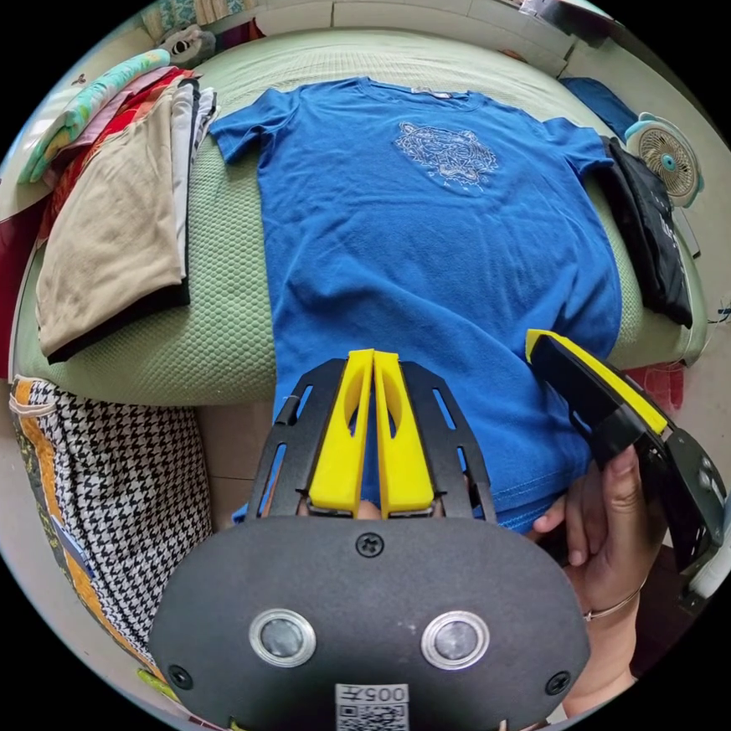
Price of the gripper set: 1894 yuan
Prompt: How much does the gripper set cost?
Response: The gripper set costs 1894 yuan.

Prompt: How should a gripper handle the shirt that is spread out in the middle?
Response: Grip the fabric gently by its edges and move it slowly so it doesn't bunch up or snag.

Prompt: Which of the green bed at pixel (x=229, y=328) and the spot at (x=213, y=433) is at the greater distance from the camera?
Response: spot at (x=213, y=433)

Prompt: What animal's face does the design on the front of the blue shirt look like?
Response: Tiger

Prompt: What's the distance to the spot at (x=322, y=312) from the camera position (centimeters)? A rough figure will do. Just the number.
Response: 19

Prompt: Work out how far the blue t-shirt at pixel (x=421, y=235) is from the camera's viewpoint. Answer in centimeters. A rough figure will do. Just the number.
Response: 20

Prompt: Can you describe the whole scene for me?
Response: A blue T-shirt is laid out on a green textured bed, with a pile of folded clothes on the left and dark clothing and a small fan on the right. Two black grippers with yellow fingers are at the near edge of the shirt, and a person's hand is visible by the one on the right.

